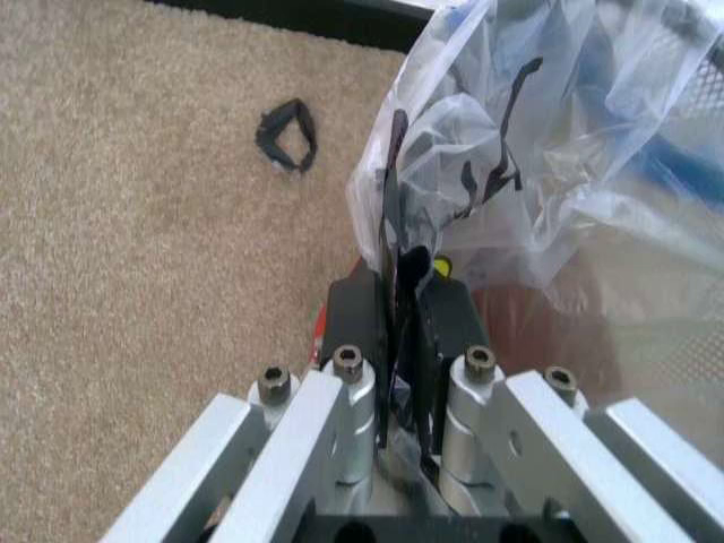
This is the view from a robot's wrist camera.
* **the spot at pixel (352, 308) distance to camera:** 10.9 cm.
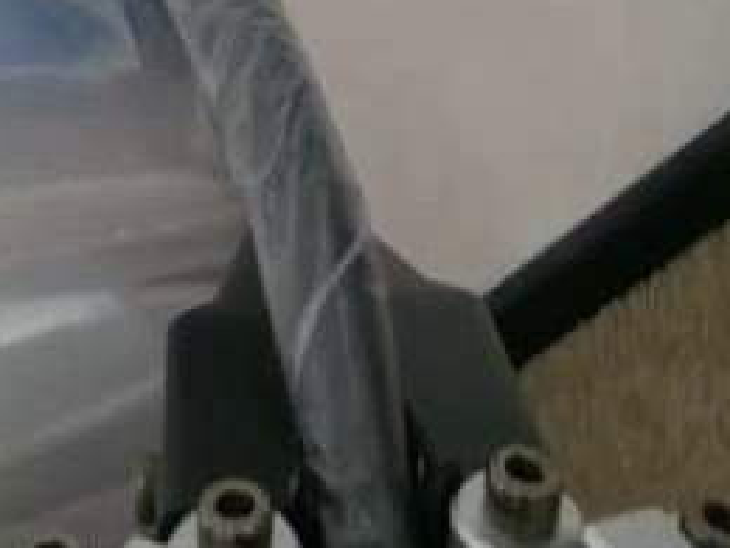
* **the spot at pixel (689, 9) distance to camera:** 46.4 cm.
